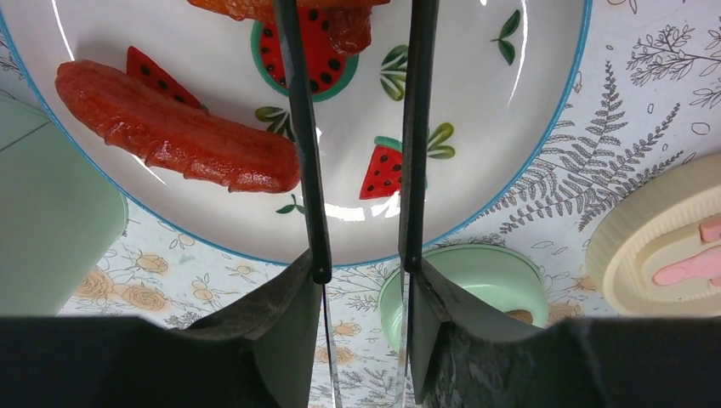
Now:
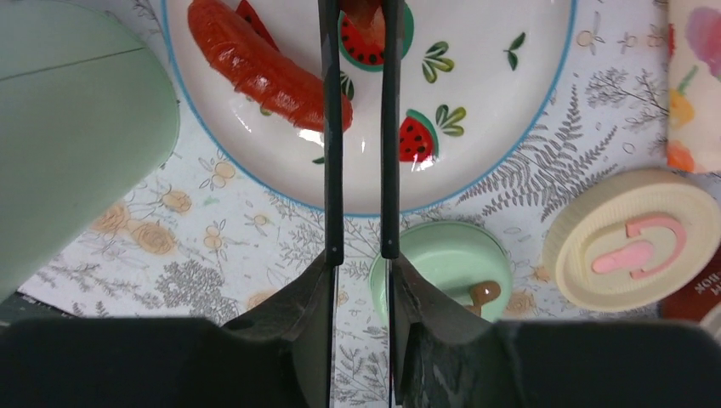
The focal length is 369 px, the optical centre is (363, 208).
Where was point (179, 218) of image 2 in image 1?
[162, 278]
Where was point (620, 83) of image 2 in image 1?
[681, 45]
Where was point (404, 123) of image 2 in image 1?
[374, 154]
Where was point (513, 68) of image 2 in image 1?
[509, 61]
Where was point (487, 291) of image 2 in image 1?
hidden
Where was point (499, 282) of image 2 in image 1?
[530, 310]
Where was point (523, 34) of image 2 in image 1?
[516, 12]
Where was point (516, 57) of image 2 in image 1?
[511, 45]
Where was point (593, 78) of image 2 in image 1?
[637, 46]
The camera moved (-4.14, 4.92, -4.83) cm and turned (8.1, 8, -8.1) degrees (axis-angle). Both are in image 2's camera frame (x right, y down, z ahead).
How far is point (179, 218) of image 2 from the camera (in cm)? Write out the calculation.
Match in image 1: (162, 278)
Lens distortion: small
Corrected for the turn = (162, 278) rotated by (-8.1, -8, 8.1) degrees = (67, 306)
Parallax in x = 67 - 179 = -112 px
Pixels from centre = 67 - 363 = -296 px
Depth = (focal length × move right - pixels from centre × move ahead) / parallax = (369 × (-4.14) - (-296) × (-4.83)) / (-112) = (-1527.66 - 1429.68) / (-112) = -2957.34 / (-112) = 26.4 cm
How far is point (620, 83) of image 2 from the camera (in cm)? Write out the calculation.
Match in image 1: (681, 45)
Lens distortion: small
Corrected for the turn = (681, 45) rotated by (-8.1, -8, 8.1) degrees = (604, 153)
Parallax in y = 153 - 83 = 70 px
Pixels from centre = 153 - 208 = -55 px
Depth = (focal length × move down - pixels from centre × move ahead) / parallax = (369 × 4.92 - (-55) × (-4.83)) / 70 = (1815.48 - 265.65) / 70 = 1549.83 / 70 = 22.1 cm
